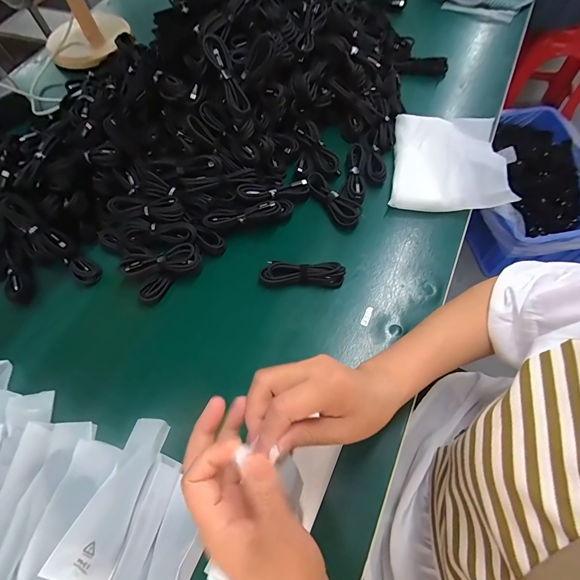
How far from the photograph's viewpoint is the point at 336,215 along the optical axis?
50.2cm

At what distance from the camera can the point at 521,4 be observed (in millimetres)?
764

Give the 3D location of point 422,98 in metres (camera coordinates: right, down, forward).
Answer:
(0.270, -0.388, 0.678)

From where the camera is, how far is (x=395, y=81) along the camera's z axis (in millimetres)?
620

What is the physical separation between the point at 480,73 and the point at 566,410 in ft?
2.244

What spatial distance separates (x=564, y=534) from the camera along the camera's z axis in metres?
0.198

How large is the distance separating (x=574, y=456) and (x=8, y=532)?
0.513 meters

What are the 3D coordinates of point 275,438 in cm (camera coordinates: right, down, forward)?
(-0.9, 10.3, 22.3)

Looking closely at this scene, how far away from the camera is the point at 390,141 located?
1.855 feet

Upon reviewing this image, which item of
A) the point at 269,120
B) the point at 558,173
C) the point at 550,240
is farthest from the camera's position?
the point at 558,173

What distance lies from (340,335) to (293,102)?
0.388 meters

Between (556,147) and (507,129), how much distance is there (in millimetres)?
199

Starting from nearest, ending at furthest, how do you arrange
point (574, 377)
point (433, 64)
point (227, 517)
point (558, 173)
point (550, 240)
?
1. point (227, 517)
2. point (574, 377)
3. point (433, 64)
4. point (550, 240)
5. point (558, 173)

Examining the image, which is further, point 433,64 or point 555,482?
point 433,64

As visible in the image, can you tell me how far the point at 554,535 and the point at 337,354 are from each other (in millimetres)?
249

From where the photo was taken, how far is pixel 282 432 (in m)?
0.224

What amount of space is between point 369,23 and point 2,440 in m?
0.895

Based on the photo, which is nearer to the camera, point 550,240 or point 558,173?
point 550,240

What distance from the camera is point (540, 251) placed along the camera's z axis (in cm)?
110.8

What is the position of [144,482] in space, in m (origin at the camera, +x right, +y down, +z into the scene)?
(-0.157, 0.209, 0.348)

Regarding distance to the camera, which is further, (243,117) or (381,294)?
(243,117)

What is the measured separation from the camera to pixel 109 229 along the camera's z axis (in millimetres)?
531

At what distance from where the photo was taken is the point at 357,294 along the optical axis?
0.449m
